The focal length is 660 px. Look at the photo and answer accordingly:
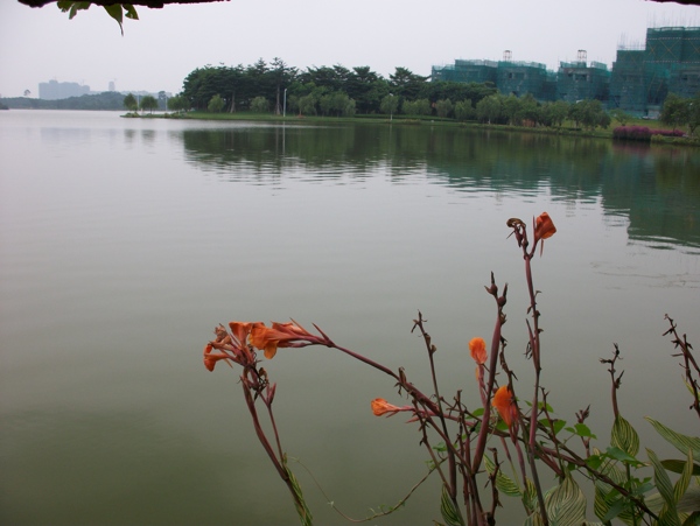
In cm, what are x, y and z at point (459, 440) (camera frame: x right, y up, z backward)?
(16, -26, -95)

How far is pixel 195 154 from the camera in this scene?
533 inches

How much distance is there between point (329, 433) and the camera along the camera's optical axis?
2301mm

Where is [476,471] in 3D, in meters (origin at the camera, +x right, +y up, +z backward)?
(0.16, -0.26, -0.83)

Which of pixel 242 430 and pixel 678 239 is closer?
pixel 242 430

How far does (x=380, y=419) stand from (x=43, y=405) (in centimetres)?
125

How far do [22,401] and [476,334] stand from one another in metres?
2.02

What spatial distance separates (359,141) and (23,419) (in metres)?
19.1

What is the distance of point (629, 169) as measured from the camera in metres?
13.6

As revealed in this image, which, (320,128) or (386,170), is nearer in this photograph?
(386,170)

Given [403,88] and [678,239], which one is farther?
[403,88]

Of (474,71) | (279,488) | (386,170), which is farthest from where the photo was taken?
(474,71)

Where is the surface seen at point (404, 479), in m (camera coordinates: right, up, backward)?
(0.17, -0.67, -2.02)

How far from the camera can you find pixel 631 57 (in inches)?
2021

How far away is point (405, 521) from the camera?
6.04ft

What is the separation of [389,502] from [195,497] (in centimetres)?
56

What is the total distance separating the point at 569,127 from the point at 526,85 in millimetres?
25430

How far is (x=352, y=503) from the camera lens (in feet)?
6.32

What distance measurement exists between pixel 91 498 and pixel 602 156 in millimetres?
17649

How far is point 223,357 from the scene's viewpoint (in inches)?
28.5

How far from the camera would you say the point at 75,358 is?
9.41 feet

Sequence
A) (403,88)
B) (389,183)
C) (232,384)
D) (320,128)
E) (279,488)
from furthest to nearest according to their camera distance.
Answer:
(403,88), (320,128), (389,183), (232,384), (279,488)

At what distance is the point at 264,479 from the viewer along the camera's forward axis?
202 cm
